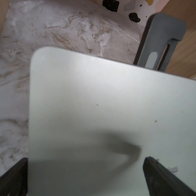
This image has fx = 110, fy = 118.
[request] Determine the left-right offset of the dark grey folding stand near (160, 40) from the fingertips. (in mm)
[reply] About 51 mm right.
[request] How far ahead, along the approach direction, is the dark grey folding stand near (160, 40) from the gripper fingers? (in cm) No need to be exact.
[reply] That'd be 3 cm.
